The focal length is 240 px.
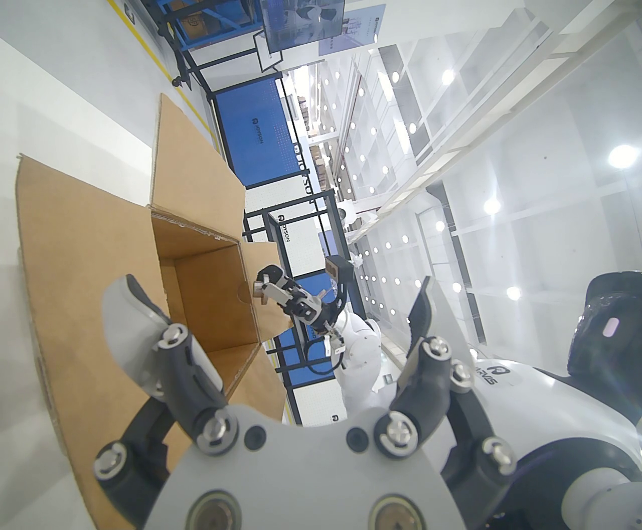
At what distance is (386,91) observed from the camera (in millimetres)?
4587

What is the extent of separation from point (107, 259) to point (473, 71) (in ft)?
17.94

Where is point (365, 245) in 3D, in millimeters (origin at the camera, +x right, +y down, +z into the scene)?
(1615, -654, 6612)

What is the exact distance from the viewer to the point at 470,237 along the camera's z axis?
4.56 metres

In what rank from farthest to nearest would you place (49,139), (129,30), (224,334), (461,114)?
(461,114)
(129,30)
(224,334)
(49,139)

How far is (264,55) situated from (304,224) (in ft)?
6.67

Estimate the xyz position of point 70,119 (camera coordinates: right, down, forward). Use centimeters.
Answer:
(-35.4, -22.5, 32.7)

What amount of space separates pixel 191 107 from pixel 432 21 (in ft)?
10.51

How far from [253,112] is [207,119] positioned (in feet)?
2.23

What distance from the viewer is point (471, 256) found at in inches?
181.38

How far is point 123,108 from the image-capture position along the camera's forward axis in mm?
1447

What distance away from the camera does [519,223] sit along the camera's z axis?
382.7 centimetres

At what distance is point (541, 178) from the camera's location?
3.47 meters

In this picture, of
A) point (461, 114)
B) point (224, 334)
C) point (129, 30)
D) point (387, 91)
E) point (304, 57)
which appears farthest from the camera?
point (387, 91)

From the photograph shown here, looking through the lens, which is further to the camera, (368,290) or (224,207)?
(368,290)

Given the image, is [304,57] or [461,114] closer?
[304,57]

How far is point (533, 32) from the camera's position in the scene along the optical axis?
2774mm

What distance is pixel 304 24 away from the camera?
2205mm

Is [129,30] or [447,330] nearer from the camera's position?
[447,330]

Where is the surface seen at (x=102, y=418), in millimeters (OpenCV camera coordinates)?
(-117, 85, 128)

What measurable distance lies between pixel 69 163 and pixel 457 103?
5384 mm

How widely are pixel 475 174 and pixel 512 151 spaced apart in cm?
64.6

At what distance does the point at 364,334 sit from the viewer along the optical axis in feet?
1.56
